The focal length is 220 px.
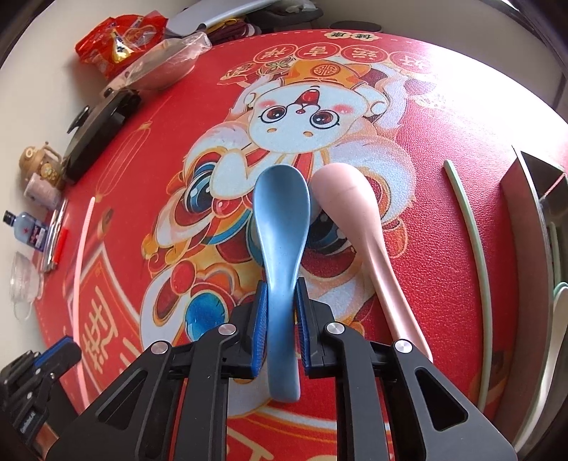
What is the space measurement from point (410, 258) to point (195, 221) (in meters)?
0.160

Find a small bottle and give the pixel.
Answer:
(26,227)

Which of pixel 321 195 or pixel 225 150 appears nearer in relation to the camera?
pixel 321 195

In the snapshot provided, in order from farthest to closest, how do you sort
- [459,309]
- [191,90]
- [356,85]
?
[191,90] → [356,85] → [459,309]

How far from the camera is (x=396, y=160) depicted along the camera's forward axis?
0.142m

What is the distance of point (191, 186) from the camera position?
0.186 m

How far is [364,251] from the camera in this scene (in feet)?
0.384

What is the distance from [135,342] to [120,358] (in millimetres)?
34

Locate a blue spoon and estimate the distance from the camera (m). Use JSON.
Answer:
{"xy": [282, 220], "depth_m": 0.131}

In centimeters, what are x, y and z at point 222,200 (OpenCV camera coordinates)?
(-4.6, -2.8, 17.0)

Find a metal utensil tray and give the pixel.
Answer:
[533, 198]

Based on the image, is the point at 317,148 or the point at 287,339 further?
the point at 317,148

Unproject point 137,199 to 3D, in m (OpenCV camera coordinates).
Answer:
(-0.160, -0.040, 0.207)

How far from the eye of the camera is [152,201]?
196mm

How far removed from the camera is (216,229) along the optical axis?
0.161m

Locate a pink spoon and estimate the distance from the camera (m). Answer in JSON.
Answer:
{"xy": [359, 220], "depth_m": 0.119}

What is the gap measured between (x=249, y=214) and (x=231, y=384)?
0.119 meters

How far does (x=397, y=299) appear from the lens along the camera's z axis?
0.105 meters

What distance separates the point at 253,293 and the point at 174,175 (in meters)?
0.149

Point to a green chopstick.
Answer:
(472,241)

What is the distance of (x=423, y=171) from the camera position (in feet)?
0.437

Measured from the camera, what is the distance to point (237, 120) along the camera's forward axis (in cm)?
20.7

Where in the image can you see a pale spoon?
(560, 304)
